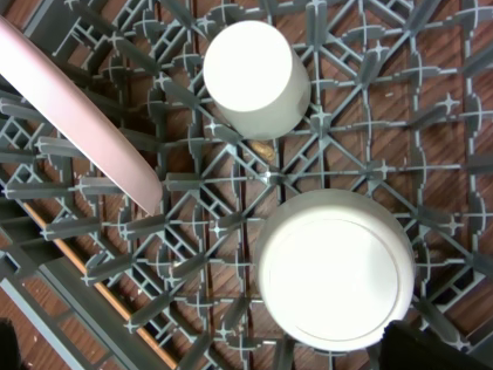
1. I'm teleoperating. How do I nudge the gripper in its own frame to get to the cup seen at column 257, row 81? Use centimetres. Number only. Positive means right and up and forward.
(3.6, 4.1, 17.6)
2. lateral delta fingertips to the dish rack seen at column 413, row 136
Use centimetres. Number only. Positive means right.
17.2
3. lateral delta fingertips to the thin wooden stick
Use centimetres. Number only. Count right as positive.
-17.6
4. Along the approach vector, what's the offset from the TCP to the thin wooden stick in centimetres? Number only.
29.1
